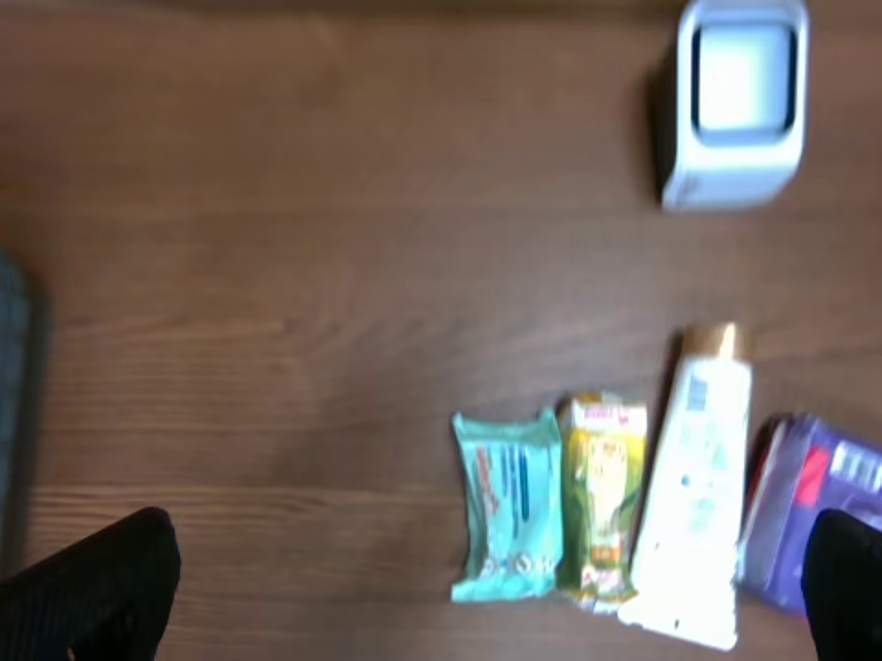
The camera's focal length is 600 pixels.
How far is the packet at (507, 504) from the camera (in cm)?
40.0
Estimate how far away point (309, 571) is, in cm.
41.9
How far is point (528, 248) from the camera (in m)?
0.459
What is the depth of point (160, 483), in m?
0.427
